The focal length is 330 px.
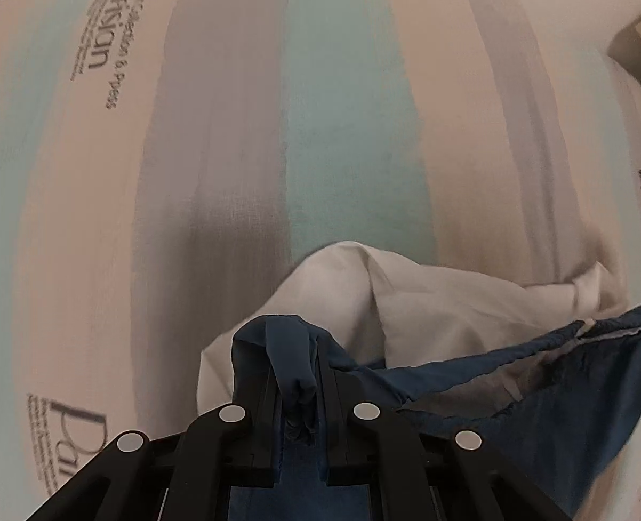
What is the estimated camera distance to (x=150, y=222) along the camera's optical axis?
0.252m

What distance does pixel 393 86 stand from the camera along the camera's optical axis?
12.45 inches

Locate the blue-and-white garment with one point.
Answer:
[539, 403]

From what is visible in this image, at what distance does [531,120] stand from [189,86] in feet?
1.370

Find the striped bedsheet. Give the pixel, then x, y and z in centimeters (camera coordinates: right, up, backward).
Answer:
(342, 110), at (2.4, 14.9, -30.1)

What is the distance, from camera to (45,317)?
0.216 m

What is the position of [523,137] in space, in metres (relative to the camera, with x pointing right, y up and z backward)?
(0.253, 0.152, -0.327)

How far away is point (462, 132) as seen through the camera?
12.22 inches

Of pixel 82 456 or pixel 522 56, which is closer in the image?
pixel 82 456

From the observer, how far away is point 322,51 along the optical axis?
309 mm

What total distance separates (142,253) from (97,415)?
0.152m

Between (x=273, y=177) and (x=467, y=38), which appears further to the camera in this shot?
(x=467, y=38)

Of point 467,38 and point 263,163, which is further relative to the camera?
point 467,38

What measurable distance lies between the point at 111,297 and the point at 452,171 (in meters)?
0.339

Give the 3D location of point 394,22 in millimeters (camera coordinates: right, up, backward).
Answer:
(102, 308, -333)

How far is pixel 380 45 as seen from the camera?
32.4 centimetres

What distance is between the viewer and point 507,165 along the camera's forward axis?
31.0 cm

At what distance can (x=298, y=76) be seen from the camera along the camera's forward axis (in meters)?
0.299

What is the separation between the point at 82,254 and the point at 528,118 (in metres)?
0.532
